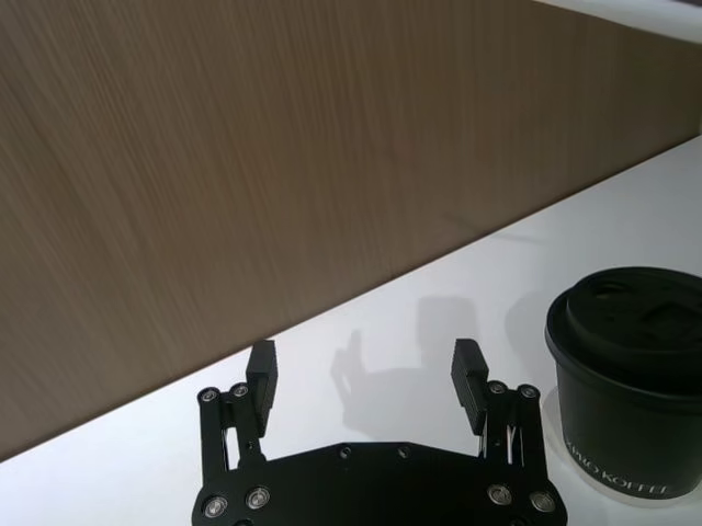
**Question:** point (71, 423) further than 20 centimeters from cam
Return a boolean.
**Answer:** true

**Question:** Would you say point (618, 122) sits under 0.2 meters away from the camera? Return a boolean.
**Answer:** false

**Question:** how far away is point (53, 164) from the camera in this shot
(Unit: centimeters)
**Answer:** approximately 28.1 centimeters

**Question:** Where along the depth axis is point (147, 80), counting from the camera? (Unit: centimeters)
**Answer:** approximately 28.7 centimeters

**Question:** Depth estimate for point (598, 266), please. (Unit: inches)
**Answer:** approximately 15.7 inches

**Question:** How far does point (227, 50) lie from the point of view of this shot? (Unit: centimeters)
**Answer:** approximately 30.2 centimeters

